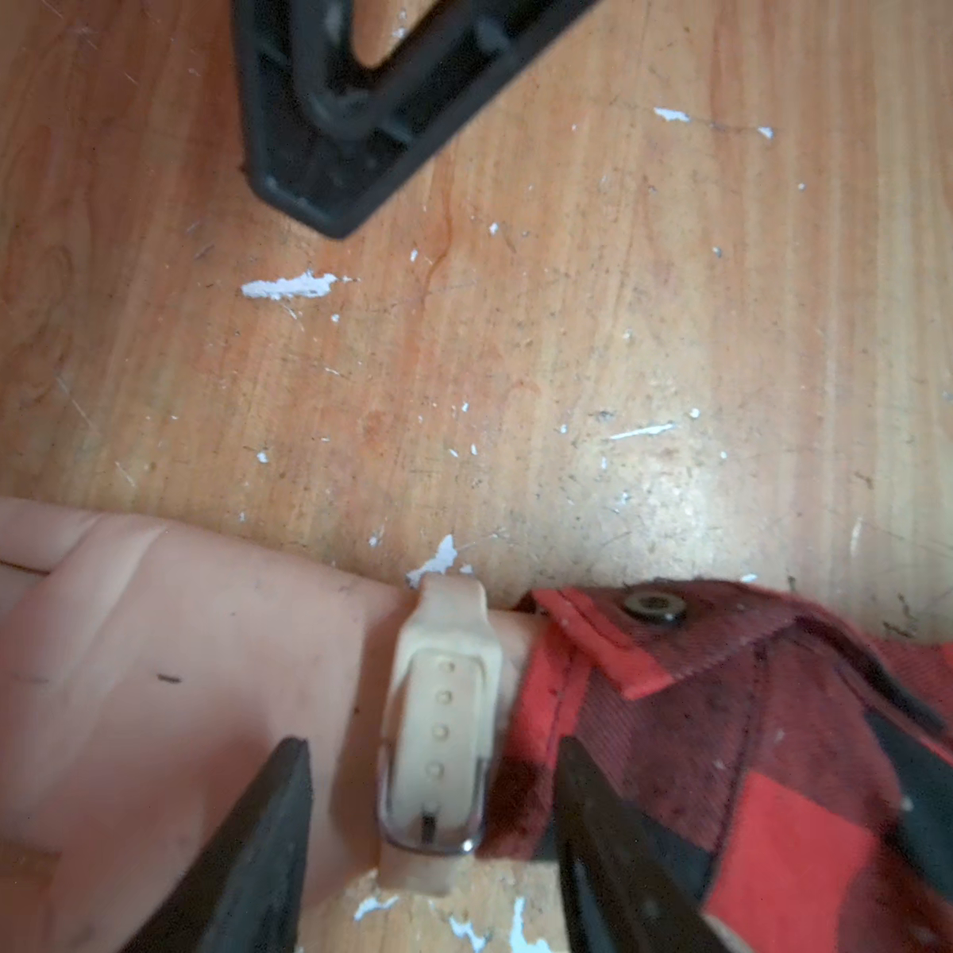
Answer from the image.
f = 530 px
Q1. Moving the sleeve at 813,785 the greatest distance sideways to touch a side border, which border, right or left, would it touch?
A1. Left

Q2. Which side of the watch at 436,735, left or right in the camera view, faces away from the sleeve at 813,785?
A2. Left

